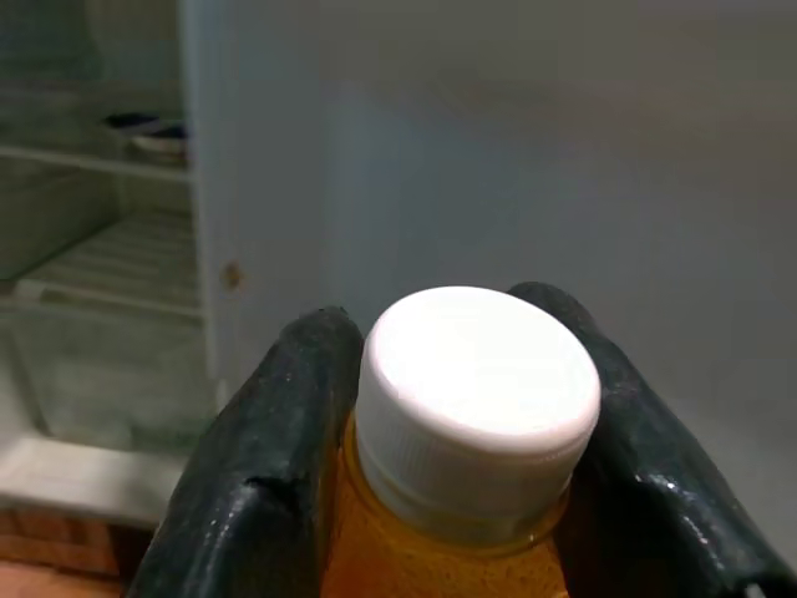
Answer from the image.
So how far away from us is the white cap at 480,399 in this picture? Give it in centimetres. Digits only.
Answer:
5.7
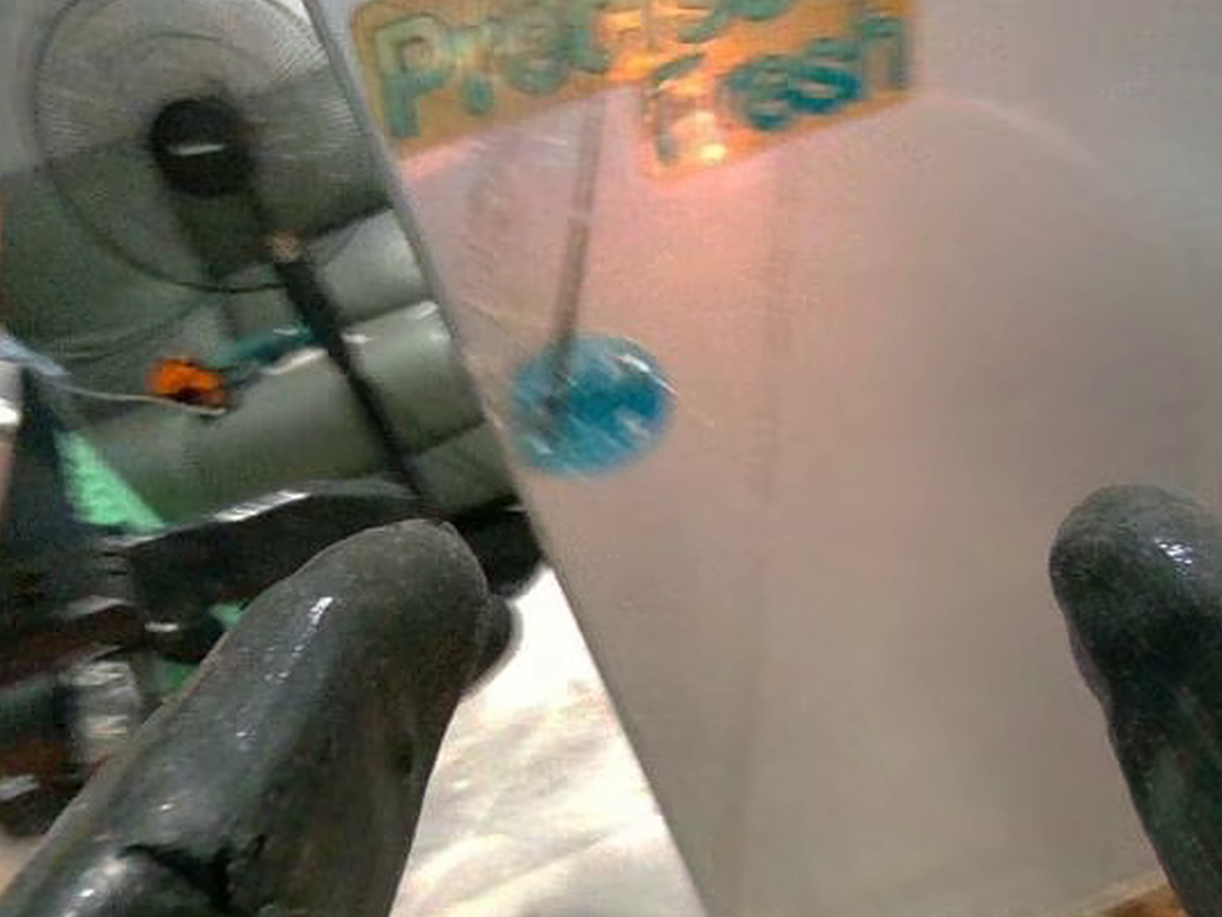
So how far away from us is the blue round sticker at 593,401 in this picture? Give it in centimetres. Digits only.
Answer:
43.7
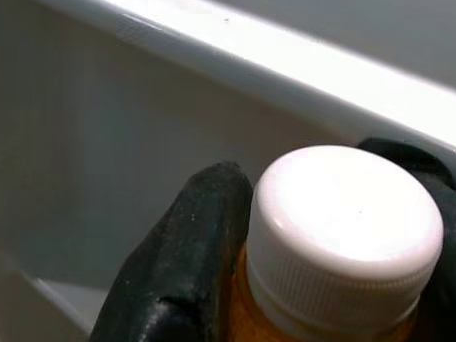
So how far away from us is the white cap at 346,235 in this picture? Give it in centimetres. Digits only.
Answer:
5.7
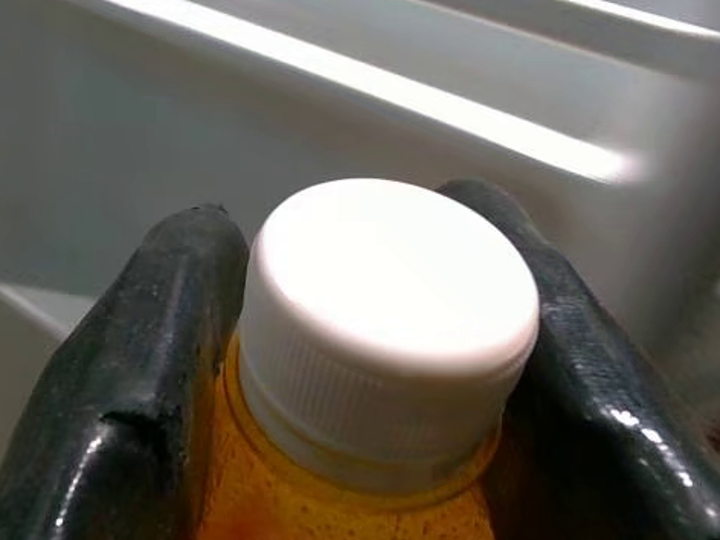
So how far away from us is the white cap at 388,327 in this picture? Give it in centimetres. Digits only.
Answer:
5.6
